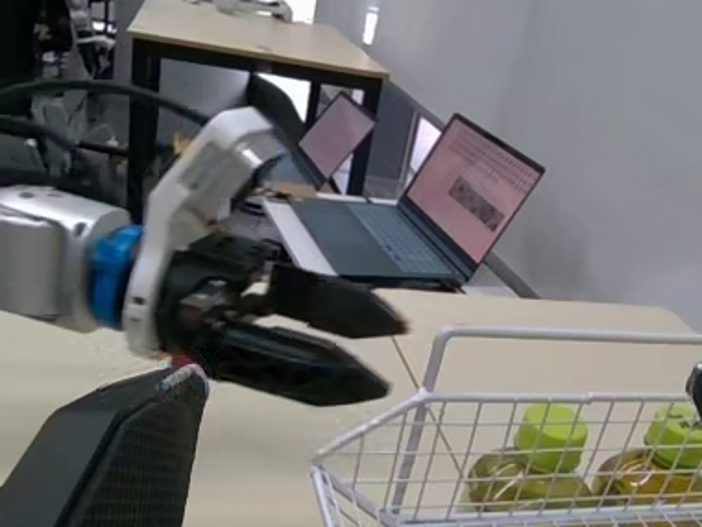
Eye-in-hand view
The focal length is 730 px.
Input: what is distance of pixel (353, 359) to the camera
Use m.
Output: ~0.301 meters
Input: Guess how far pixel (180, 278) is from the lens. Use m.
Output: ~0.314 meters
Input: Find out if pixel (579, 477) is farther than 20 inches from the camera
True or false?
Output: False
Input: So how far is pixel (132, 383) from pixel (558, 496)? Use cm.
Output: ~26.6 centimeters
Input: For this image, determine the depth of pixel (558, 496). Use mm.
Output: ~309 millimeters
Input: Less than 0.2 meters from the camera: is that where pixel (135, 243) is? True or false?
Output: False
